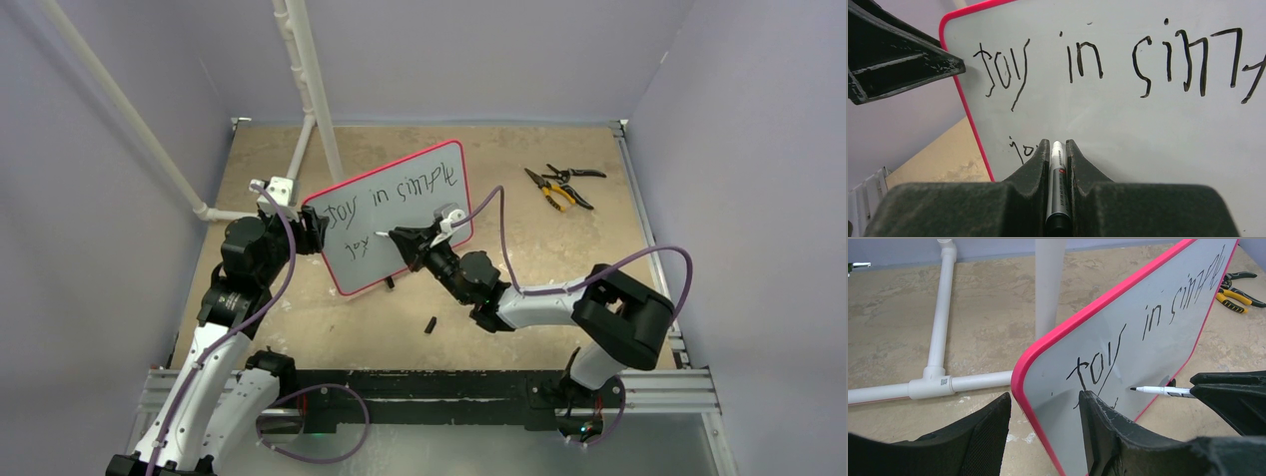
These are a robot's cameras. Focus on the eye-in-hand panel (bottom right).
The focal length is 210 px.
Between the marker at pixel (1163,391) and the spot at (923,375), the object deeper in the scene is the spot at (923,375).
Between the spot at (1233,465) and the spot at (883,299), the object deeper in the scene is the spot at (883,299).
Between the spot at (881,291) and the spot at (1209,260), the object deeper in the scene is the spot at (881,291).
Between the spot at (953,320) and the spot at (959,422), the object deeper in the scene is the spot at (953,320).
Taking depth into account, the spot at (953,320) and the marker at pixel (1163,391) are 42 cm apart.
